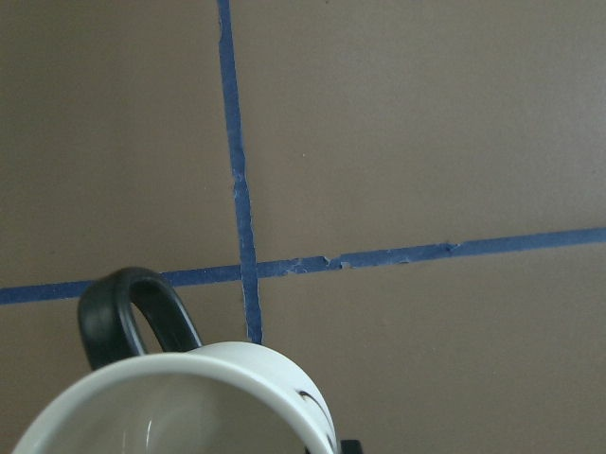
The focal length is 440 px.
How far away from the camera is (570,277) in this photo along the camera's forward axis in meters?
0.283

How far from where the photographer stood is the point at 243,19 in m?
0.306

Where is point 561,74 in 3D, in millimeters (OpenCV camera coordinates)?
(181, -109, 307)

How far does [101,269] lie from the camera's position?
273 mm

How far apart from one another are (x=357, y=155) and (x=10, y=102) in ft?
0.762

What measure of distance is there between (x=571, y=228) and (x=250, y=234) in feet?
0.689

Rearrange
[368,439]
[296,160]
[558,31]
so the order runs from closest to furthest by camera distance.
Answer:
[368,439], [296,160], [558,31]

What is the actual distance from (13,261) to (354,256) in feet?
0.698

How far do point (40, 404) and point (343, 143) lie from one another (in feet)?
0.805

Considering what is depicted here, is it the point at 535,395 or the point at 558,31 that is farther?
the point at 558,31

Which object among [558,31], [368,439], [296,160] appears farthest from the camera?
[558,31]

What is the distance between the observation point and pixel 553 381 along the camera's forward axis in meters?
0.271

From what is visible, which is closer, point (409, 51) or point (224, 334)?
point (224, 334)

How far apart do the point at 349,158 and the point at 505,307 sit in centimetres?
13.8

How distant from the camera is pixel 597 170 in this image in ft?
0.970

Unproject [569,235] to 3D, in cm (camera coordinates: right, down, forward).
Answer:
(17.5, 0.4, 28.8)

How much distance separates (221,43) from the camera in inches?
11.89

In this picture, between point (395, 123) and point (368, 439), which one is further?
point (395, 123)

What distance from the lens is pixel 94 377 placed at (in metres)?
0.112

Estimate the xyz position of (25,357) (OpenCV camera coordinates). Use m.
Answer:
(-0.167, 0.078, 0.263)

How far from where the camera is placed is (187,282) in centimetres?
27.4

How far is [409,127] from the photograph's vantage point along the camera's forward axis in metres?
0.296

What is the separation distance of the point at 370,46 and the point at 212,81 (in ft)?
0.367
